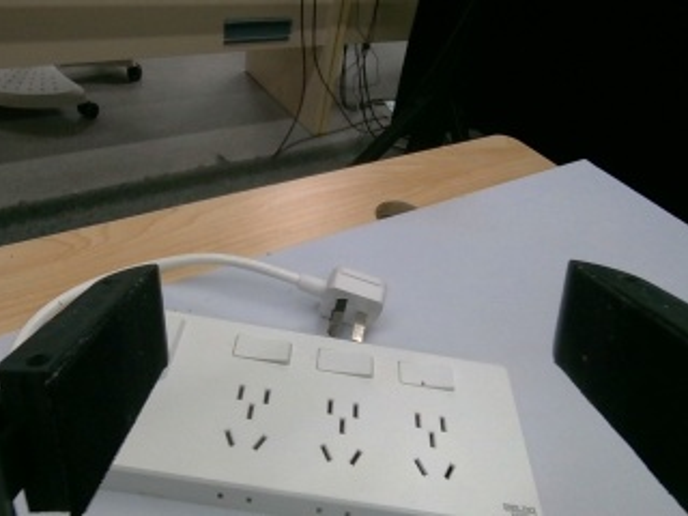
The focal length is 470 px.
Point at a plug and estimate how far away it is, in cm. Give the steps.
Location: (351, 299)
Edge pixels: (320, 297), (378, 313)
Size in the image = √((378 − 320)² + (313 − 297)²) = 60 px
Actual size ≈ 3.6 cm
Distance from the camera = focal length × actual size ÷ size in the image = 470 × 3.6 ÷ 60 = 28.2 cm
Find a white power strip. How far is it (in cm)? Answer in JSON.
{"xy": [297, 424], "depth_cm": 22.0}
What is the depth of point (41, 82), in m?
1.529
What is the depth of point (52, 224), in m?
1.242
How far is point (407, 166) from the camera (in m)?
0.493
